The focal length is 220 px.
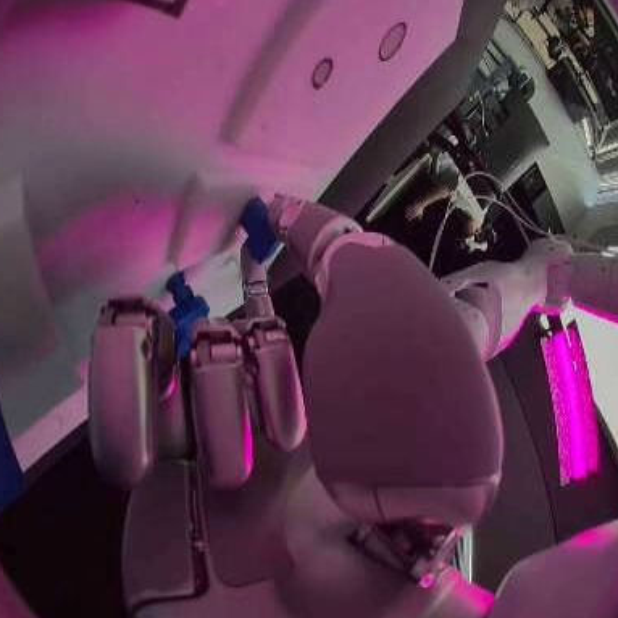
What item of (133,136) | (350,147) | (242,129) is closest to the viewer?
(133,136)

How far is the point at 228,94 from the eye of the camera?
6.1 cm

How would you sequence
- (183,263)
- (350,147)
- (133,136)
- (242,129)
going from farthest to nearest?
(350,147)
(183,263)
(242,129)
(133,136)

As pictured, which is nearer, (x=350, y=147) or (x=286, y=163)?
(x=286, y=163)

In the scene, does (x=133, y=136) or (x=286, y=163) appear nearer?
(x=133, y=136)

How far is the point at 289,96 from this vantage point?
3.01 inches

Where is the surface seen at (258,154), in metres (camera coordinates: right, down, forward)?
(-0.025, -0.062, 0.096)

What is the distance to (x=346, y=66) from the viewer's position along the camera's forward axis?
3.15 inches

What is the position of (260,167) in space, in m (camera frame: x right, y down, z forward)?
(-0.026, -0.061, 0.106)

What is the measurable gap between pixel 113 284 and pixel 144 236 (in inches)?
1.03

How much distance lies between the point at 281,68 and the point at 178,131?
42mm

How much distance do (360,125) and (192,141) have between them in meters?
0.14

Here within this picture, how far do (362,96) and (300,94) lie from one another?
60 millimetres

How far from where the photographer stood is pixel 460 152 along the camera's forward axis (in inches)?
19.72

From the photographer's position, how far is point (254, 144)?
0.09 metres

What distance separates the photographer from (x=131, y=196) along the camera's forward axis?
60mm

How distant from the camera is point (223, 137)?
0.244ft

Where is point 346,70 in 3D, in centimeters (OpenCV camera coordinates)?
(1.9, -9.5, 8.2)

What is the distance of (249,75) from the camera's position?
2.35 inches

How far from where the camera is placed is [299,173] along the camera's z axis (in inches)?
5.61

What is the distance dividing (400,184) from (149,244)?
5.047 feet

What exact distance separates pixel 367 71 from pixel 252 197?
0.09 m
